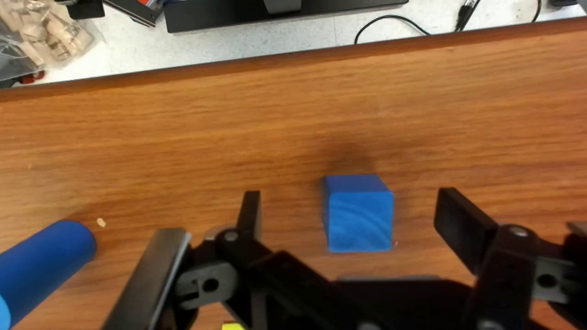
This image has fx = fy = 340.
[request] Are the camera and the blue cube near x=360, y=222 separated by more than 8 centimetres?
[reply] Yes
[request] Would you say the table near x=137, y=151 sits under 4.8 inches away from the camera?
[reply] No
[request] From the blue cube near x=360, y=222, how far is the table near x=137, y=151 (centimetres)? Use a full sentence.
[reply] The direct distance between the blue cube near x=360, y=222 and the table near x=137, y=151 works out to 12.3 centimetres.
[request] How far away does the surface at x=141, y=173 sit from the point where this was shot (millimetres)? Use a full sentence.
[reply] The z-distance from the camera to the surface at x=141, y=173 is 185 millimetres.
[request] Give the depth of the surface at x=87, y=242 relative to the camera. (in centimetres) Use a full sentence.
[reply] Seen from the camera, the surface at x=87, y=242 lies at a depth of 19.1 centimetres.
